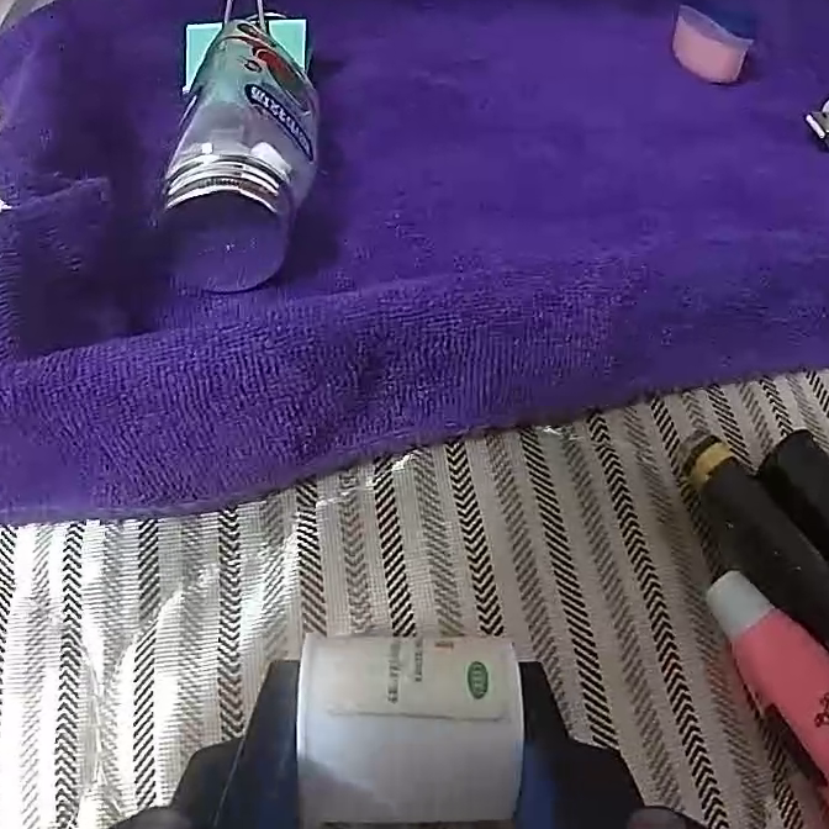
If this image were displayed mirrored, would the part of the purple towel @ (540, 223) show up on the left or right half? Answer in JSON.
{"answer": "left"}

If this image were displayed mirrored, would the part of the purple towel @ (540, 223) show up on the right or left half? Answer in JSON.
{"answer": "left"}

